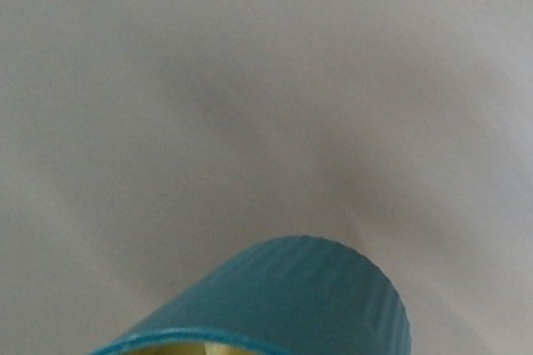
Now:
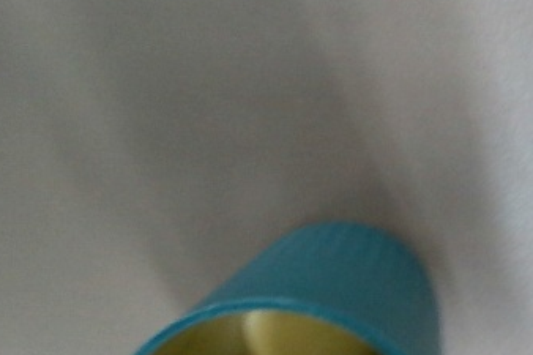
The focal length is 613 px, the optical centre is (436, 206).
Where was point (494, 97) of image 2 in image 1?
out of view
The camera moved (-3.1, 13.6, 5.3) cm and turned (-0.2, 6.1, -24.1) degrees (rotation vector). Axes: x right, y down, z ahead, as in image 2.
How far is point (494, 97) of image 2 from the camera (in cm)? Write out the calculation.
Match in image 1: out of view, so can't triangulate
Depth ≈ 21.6 cm
